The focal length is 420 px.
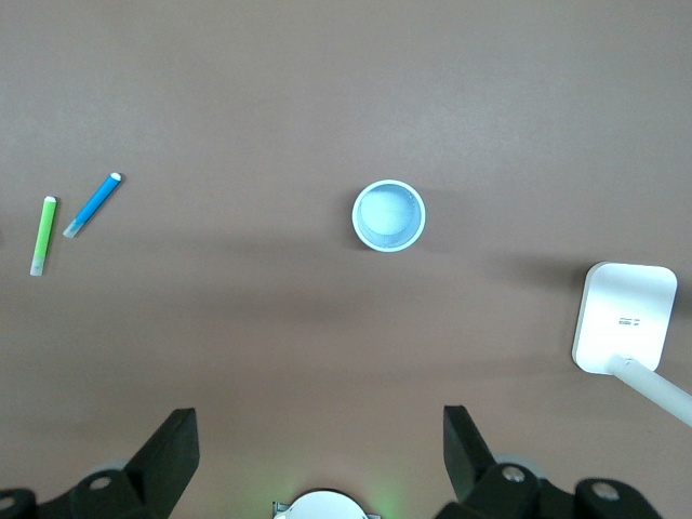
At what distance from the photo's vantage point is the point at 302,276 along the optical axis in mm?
643

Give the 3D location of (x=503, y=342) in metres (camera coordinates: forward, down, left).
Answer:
(0.640, 0.124, -0.237)

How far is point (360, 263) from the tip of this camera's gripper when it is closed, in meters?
0.474

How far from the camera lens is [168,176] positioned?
62.9cm

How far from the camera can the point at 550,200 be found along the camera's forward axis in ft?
1.952

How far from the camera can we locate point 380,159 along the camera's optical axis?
1.975 ft

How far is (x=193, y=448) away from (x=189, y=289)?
55.1cm

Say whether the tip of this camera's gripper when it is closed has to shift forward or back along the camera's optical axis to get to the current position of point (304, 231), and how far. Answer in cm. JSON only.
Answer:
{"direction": "forward", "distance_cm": 46.6}

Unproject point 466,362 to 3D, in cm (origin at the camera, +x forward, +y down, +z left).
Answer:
(65.1, 15.8, -18.4)

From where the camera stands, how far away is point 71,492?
101 millimetres

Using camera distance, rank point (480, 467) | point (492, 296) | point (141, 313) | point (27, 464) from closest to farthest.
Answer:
point (480, 467) < point (492, 296) < point (141, 313) < point (27, 464)

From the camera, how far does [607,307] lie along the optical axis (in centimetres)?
59.9

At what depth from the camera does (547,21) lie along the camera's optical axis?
0.551 m

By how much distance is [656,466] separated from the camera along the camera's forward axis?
2.163 ft

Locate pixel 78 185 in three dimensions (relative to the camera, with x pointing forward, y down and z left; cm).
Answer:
(64.1, -11.7, 41.8)

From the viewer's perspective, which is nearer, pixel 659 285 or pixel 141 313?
pixel 659 285

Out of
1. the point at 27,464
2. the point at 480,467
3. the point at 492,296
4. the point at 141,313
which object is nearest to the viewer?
the point at 480,467

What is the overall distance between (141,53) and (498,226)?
0.575 m

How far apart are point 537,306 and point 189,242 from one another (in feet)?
1.768

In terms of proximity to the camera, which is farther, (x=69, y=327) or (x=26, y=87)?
(x=69, y=327)

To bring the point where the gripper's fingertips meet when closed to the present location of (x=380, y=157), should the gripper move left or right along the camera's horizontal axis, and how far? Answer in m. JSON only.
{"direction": "right", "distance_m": 0.056}

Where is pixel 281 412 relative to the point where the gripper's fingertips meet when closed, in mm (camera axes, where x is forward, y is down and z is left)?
(527, 191, 100)

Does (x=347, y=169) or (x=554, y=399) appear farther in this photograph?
(x=554, y=399)

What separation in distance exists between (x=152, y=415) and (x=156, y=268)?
0.850 feet

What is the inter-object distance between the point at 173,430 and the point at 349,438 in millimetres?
613

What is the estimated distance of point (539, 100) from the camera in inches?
22.47

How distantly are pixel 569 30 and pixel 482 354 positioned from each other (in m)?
0.468
